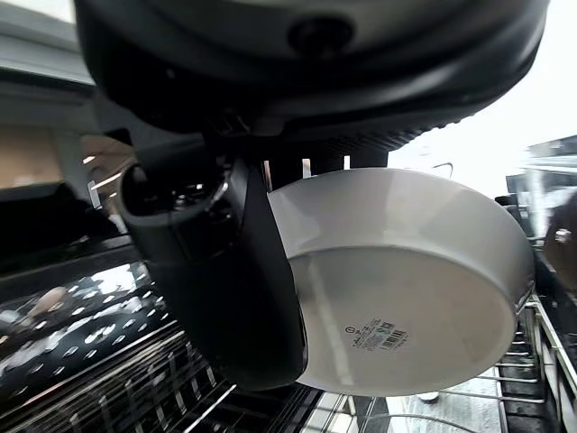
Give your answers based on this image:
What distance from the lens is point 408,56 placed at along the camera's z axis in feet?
0.153

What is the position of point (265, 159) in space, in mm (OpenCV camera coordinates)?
(-6, -18, 73)

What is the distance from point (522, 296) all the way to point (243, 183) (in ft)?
0.401

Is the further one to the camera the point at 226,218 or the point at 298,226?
the point at 298,226

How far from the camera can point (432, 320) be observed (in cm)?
12.2

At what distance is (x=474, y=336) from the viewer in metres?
0.124

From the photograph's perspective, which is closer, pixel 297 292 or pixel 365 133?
pixel 365 133

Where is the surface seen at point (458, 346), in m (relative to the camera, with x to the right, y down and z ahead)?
(0.082, 0.059, 0.132)

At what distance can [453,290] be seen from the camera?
108 millimetres

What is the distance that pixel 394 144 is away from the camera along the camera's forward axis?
0.242 feet

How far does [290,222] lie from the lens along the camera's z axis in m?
0.109

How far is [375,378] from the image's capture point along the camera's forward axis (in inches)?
6.12

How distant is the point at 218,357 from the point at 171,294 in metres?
0.027

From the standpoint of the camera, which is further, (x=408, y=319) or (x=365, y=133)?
(x=408, y=319)

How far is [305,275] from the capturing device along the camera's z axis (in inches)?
4.34

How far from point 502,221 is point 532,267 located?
2.8 cm

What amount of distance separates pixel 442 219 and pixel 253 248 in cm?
7.7

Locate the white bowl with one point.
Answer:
(406, 280)
